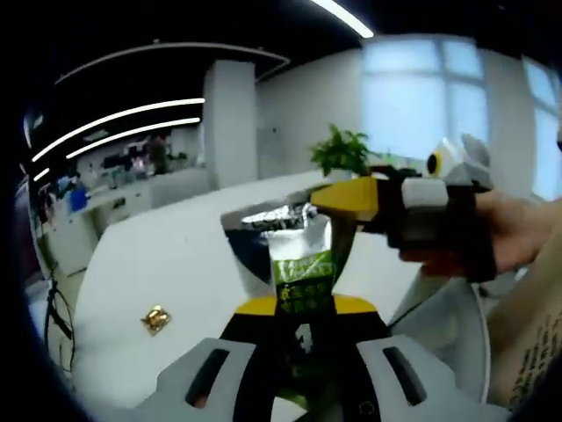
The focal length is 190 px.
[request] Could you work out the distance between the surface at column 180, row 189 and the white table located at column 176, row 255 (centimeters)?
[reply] approx. 82.6cm
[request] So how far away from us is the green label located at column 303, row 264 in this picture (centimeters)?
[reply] approx. 10.7cm
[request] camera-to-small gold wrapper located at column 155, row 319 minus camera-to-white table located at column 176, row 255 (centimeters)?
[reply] approx. -22.1cm
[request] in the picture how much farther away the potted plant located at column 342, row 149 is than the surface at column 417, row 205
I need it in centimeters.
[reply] approx. 84.7cm
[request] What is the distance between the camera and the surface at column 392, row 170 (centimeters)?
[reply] approx. 118.7cm
